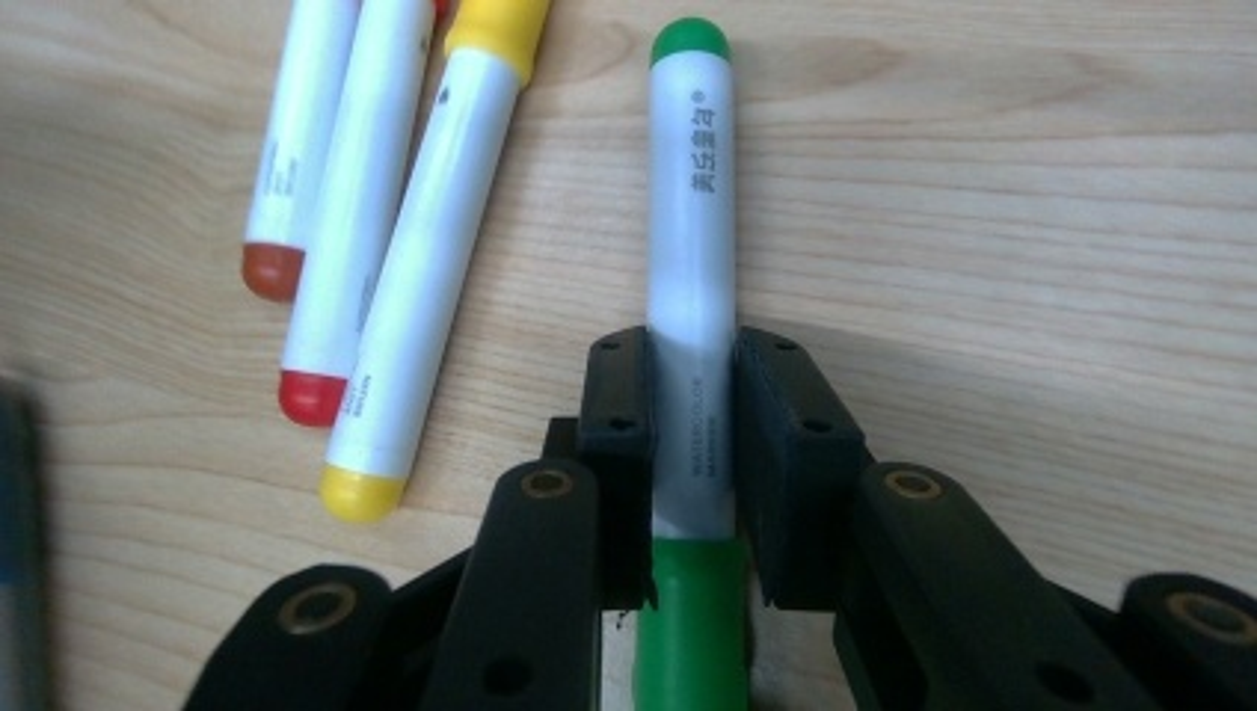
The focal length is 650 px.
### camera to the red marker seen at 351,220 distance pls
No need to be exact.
12 cm

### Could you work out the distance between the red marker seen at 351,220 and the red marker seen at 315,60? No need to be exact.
4 cm

